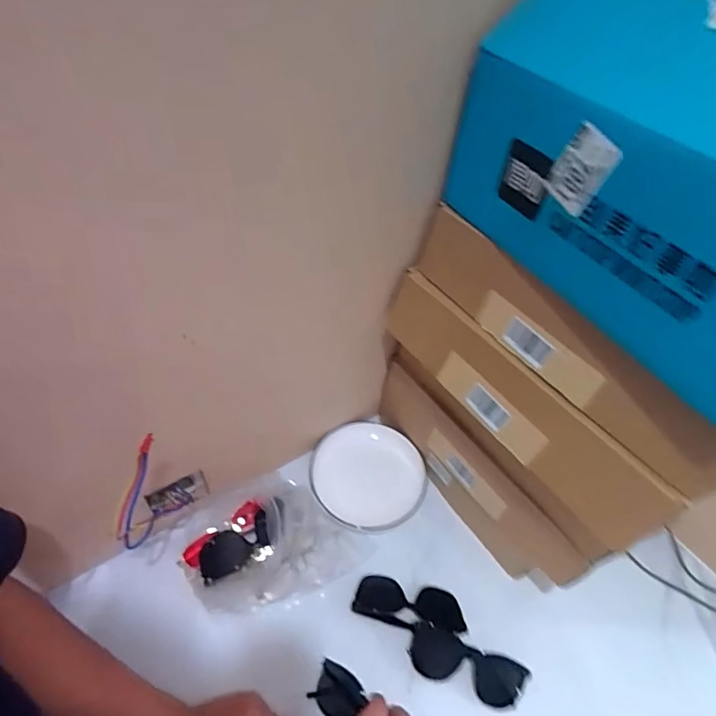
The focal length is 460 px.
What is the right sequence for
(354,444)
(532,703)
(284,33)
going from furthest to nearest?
(354,444) → (532,703) → (284,33)

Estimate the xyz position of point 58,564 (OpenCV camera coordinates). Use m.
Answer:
(-0.357, 0.246, 0.551)

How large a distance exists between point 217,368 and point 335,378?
23.0cm

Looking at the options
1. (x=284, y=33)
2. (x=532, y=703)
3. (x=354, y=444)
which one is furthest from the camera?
(x=354, y=444)

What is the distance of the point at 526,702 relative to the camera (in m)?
0.552

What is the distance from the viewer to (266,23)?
0.668 feet

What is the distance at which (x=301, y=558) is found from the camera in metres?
0.623

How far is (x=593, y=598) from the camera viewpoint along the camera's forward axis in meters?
0.643

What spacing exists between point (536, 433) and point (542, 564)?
20.9 centimetres

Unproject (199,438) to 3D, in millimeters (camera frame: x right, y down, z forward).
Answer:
(-186, 95, 544)

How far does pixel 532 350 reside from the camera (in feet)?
1.497

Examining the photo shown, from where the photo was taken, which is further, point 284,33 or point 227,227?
point 227,227

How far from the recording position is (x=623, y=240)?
0.331m

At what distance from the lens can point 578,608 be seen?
631 millimetres

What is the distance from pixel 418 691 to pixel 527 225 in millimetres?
542

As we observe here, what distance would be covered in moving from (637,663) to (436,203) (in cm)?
62.4

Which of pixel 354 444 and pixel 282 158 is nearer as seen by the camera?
pixel 282 158

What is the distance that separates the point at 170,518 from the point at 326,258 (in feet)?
1.352

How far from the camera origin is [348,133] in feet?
1.221

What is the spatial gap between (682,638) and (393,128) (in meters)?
0.726

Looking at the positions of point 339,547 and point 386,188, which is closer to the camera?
point 386,188

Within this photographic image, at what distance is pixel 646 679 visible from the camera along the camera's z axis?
574 mm

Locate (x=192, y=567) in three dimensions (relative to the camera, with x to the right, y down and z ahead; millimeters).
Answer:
(-210, 267, 588)
